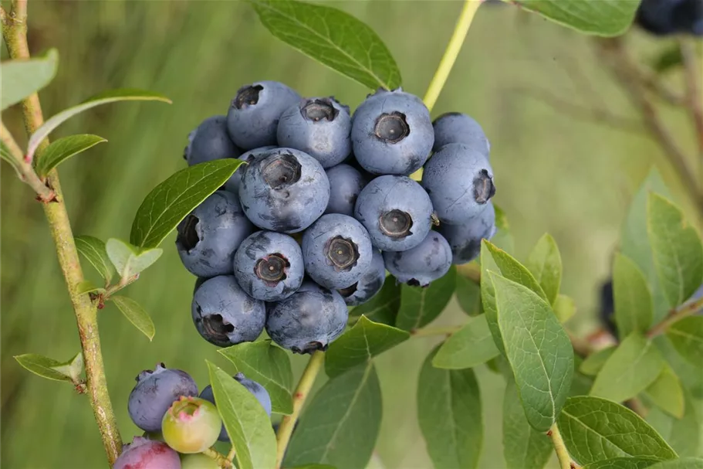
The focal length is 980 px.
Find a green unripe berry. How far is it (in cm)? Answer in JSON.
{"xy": [190, 425], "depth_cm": 17.8}
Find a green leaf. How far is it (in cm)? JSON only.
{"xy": [533, 351], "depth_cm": 19.6}
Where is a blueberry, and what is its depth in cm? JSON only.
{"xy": [284, 190], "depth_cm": 18.7}
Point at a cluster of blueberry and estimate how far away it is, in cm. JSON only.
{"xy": [329, 211], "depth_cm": 20.0}
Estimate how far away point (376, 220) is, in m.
0.194
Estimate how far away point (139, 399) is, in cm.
18.8
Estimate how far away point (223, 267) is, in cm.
19.7
